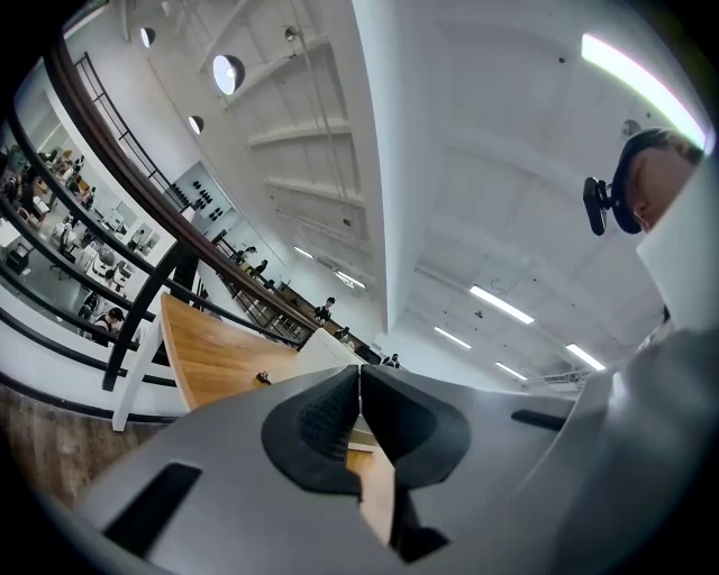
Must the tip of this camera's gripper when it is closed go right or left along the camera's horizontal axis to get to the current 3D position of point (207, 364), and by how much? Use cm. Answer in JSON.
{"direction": "left", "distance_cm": 39.4}

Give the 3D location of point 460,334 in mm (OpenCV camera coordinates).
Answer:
(3302, 1587, 4885)

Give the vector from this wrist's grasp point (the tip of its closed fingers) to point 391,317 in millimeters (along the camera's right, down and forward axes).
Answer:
(887, 799, 4276)

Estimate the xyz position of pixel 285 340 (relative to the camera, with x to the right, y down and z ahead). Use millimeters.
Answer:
(-560, 438, 1238)

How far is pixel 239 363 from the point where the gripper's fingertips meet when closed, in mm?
568

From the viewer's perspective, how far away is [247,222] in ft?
16.46

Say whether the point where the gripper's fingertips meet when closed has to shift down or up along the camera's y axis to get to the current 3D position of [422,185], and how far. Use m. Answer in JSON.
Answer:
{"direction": "up", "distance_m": 1.327}

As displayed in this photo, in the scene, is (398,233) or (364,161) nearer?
(364,161)

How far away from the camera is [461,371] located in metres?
4.55

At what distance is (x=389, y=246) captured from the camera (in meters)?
1.94

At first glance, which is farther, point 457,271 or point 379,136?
point 457,271

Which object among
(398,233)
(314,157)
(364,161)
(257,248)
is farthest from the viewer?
(257,248)

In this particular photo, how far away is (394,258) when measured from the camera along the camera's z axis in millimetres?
2341

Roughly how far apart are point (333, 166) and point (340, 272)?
11.161ft

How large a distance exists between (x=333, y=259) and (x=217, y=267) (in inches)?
216.38

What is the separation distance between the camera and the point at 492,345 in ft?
13.79

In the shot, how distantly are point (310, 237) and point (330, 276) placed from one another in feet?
5.26

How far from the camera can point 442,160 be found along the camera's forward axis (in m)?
1.95

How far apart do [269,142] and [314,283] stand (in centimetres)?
459.0

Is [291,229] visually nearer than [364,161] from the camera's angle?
No

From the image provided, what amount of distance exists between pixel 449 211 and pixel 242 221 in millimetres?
6032

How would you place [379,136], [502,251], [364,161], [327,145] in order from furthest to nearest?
[327,145] → [502,251] → [364,161] → [379,136]

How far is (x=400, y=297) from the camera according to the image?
4.09m

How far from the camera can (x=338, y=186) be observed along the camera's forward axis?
343.2 centimetres

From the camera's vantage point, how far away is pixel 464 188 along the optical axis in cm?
205.5

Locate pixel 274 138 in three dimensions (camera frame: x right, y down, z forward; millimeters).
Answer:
(-1968, -3488, 3051)

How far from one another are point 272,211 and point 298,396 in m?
6.73
